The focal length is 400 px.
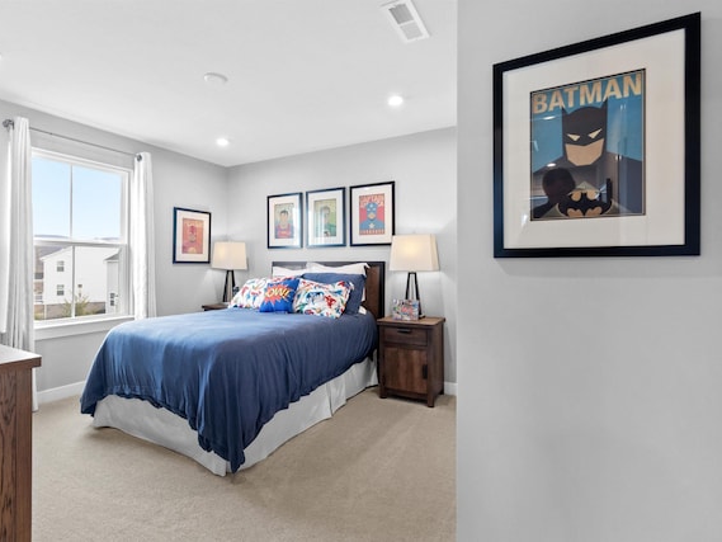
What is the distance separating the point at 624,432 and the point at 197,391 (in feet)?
6.66

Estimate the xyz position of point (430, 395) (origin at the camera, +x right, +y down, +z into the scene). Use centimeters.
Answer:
(58, 104, 332)

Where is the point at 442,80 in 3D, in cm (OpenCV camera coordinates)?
(57, -135, 283)

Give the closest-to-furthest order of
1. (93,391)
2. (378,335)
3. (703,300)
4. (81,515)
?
(703,300) < (81,515) < (93,391) < (378,335)

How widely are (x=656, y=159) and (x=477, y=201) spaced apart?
1.47ft

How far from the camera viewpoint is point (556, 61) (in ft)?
3.78

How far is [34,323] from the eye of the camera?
10.7 feet

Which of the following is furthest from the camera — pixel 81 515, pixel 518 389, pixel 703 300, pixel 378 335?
pixel 378 335

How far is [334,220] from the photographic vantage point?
4.31m

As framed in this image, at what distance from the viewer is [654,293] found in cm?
105

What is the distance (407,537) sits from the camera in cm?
176

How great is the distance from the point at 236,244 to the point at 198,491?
3102 millimetres

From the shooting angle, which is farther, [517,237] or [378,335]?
[378,335]

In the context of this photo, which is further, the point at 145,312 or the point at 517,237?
the point at 145,312

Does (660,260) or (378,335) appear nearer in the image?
(660,260)

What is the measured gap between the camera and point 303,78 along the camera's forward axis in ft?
9.02

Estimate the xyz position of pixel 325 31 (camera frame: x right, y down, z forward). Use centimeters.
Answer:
(-20, -135, 222)

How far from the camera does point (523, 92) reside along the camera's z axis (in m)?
1.19

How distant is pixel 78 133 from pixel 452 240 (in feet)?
11.6

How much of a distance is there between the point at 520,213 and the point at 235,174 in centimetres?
453

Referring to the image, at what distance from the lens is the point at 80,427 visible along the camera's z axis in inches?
109

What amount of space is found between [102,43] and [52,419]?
2.67 meters

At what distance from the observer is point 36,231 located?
329cm
